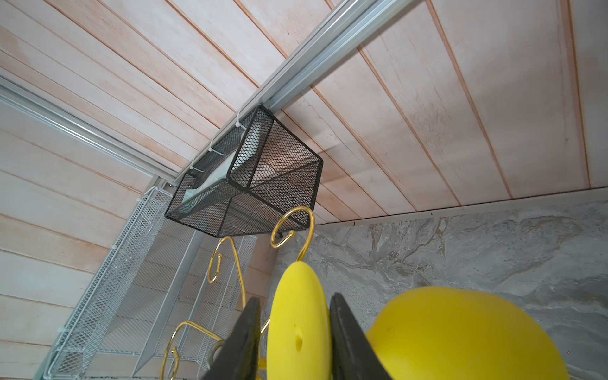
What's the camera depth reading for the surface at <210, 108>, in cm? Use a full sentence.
Looking through the camera, the surface at <210, 108> is about 37.7 cm away.

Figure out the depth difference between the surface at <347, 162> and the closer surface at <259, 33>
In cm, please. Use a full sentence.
From the camera, the surface at <347, 162> is more distant than the surface at <259, 33> by 13.9 cm.

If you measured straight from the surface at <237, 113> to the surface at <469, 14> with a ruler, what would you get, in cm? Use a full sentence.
As the crow flies, the surface at <237, 113> to the surface at <469, 14> is 28.4 cm.

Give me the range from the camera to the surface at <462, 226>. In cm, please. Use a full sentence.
The distance from the camera to the surface at <462, 226> is 37.2 cm.

